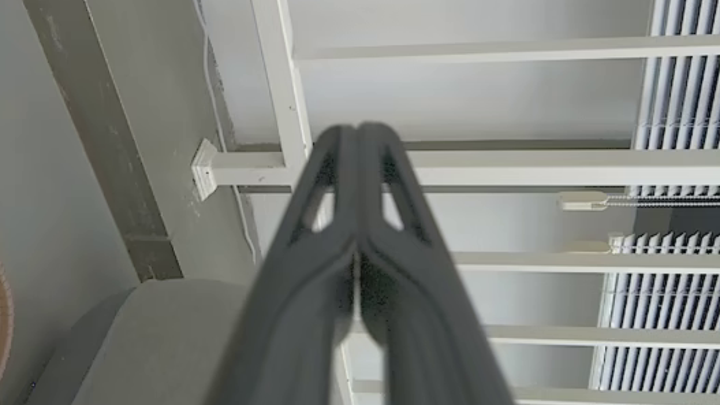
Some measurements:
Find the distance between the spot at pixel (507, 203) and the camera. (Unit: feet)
4.1
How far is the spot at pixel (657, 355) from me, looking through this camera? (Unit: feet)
4.2
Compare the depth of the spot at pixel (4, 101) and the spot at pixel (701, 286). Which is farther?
spot at pixel (701, 286)
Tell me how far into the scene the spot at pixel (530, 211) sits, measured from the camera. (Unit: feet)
4.0
